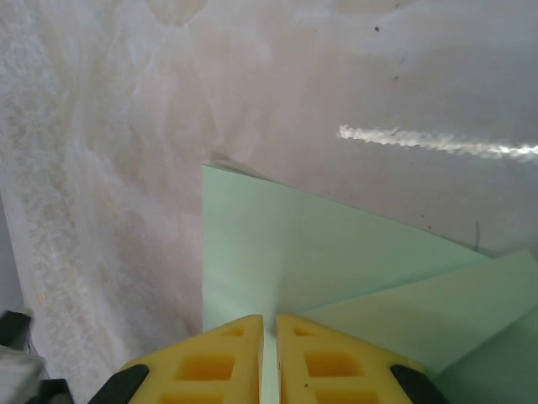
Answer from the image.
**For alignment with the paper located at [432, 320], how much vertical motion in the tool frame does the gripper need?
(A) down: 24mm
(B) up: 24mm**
(B) up: 24mm

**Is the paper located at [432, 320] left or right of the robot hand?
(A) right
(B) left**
(A) right

